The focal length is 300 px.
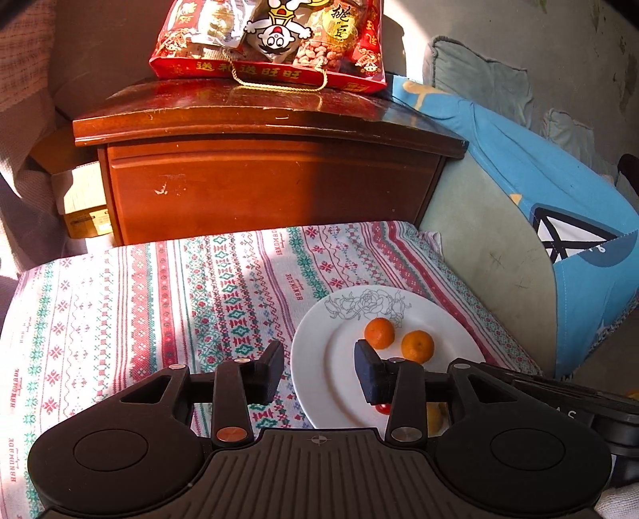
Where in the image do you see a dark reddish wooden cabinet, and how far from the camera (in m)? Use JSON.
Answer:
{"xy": [260, 184], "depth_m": 0.328}

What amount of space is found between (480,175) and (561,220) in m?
0.139

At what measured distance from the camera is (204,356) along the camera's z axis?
236 millimetres

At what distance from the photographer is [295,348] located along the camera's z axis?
0.813 ft

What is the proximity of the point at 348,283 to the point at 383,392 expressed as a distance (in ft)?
0.798

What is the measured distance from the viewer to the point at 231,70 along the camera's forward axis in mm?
385

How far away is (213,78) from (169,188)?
26.4 centimetres

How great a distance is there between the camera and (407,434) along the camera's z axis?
0.060 meters

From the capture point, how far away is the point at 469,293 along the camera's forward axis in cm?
35.9

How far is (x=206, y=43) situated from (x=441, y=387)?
511 mm

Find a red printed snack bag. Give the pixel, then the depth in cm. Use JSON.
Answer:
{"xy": [271, 36], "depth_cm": 34.3}

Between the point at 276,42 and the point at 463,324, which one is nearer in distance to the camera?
the point at 463,324

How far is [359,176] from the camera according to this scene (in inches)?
14.27

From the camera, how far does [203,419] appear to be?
196 millimetres

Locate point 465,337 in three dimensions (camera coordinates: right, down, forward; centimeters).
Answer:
(15.9, 6.8, 29.6)

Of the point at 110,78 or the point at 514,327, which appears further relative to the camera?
the point at 110,78

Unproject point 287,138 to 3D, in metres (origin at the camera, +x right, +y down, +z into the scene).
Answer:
(-0.036, -0.149, 0.297)

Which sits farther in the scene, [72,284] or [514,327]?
[514,327]

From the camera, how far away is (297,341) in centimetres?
25.4
